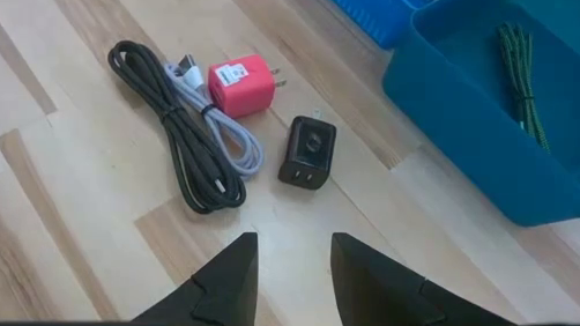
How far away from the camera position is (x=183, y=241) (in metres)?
0.233

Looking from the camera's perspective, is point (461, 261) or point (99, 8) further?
point (99, 8)

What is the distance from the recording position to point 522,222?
294 millimetres

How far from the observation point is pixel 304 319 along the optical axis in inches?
9.02

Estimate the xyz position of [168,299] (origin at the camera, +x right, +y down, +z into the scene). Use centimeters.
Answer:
(-2.1, 2.4, 6.3)

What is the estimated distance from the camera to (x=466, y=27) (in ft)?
1.311

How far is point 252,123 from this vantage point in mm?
288

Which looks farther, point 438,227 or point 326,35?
point 326,35

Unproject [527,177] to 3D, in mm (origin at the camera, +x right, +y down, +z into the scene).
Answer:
(162, 10, 269)

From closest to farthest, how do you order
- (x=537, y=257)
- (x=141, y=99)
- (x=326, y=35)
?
(x=141, y=99), (x=537, y=257), (x=326, y=35)

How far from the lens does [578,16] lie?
412 mm

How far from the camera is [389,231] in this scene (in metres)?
0.272

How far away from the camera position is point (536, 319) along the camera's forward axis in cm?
26.9

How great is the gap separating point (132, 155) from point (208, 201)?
6.9 cm

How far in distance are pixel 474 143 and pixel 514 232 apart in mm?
78

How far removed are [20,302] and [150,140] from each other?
12.6 centimetres

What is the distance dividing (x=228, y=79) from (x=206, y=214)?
0.309ft

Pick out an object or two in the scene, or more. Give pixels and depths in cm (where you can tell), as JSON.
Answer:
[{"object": "small black adapter", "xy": [306, 152], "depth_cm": 24.9}, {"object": "coiled black cable", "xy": [173, 121]}, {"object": "green braided cord", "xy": [521, 69]}, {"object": "pink plastic plug block", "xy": [242, 84], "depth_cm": 26.0}, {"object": "pale grey cord", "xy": [229, 133]}]
